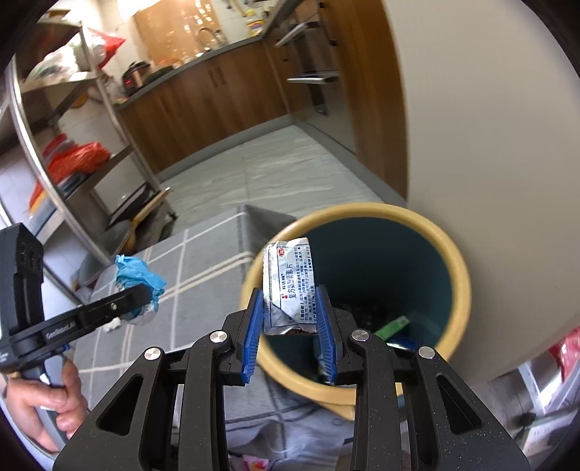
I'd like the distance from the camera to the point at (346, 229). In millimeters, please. Approx. 321 millimeters.
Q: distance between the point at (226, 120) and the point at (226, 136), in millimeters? Approx. 122 millimeters.
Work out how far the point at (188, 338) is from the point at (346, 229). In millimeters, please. Approx. 276 millimeters.
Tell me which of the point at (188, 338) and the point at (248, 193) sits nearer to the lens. The point at (188, 338).
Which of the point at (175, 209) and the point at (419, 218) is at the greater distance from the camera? The point at (175, 209).
